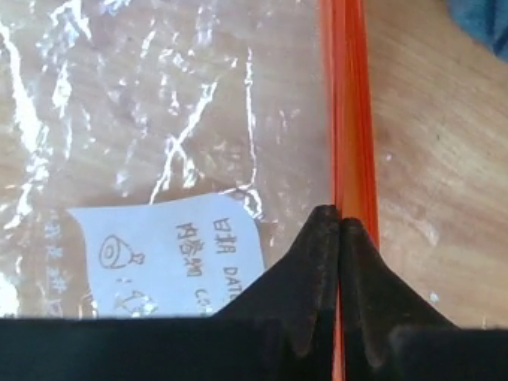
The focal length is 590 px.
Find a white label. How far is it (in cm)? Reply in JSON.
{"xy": [169, 257], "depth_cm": 18.5}
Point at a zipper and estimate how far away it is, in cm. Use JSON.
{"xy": [342, 17], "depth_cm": 14.1}
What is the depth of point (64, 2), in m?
0.165
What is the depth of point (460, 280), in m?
0.194
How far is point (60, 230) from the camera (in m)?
0.180
